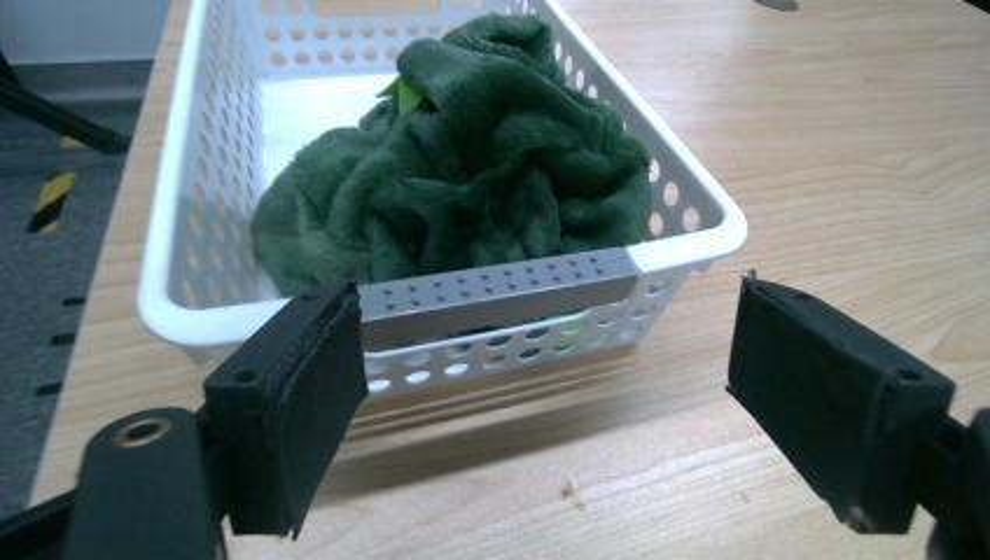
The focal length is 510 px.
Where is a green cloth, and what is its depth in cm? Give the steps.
Location: (493, 178)
Endpoints: (284, 171), (618, 121)
Span in pixels = sqrt((618 - 284)^2 + (171 - 121)^2) = 338 px
Actual span ≈ 13.3 cm
Depth = focal length * actual span / span in pixels = 510 * 13.3 / 338 = 20.1 cm
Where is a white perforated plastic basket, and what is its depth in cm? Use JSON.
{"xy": [286, 64], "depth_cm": 31.5}
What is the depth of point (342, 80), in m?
0.327
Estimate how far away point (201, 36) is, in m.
0.208
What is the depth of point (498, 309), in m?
0.136
